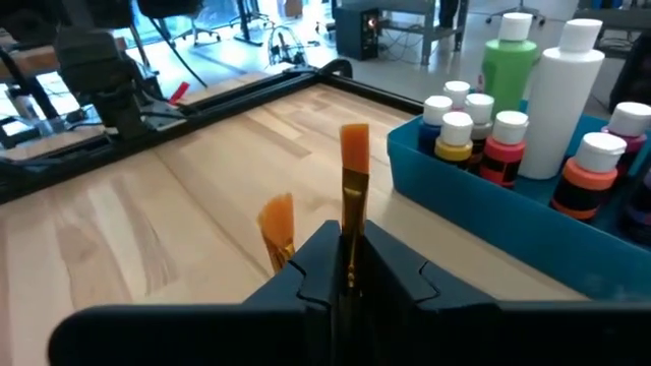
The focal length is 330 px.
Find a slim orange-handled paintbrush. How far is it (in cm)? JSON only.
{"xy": [275, 218], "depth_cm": 12.3}
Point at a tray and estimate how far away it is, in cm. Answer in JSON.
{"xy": [580, 252], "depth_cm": 24.1}
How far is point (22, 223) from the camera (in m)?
0.390
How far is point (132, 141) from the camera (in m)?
0.497
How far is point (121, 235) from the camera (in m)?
0.359
